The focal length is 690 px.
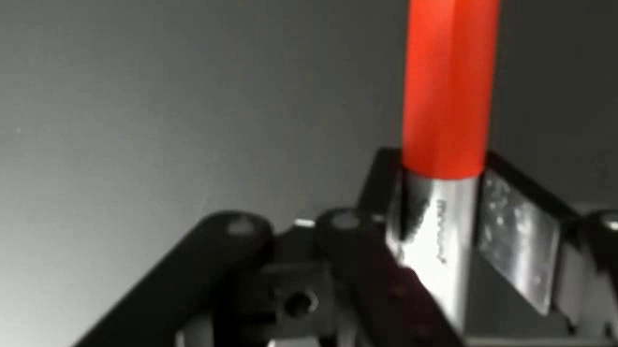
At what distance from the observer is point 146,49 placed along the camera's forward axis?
19.8 cm

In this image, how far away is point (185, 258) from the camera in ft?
0.377

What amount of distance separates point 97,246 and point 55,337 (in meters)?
0.031

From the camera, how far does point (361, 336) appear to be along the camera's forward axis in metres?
0.096

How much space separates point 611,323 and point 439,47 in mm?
66

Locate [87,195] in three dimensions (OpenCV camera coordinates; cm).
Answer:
(-6.6, 0.6, 20.6)

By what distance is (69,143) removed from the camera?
0.204m

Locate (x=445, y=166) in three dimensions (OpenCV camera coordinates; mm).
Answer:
(29, -2, 148)

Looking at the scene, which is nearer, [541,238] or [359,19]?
[541,238]

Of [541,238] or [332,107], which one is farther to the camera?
[332,107]

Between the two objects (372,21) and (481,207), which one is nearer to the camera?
(481,207)

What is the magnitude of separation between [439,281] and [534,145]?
11.3 cm

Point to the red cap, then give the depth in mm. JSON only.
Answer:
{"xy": [451, 74], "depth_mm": 141}

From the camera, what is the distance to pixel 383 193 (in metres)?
0.141

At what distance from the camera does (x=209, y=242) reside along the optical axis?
12.2 centimetres

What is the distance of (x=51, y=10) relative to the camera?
19.7 cm

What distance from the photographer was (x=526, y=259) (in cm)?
12.3

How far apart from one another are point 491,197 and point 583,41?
7.7cm
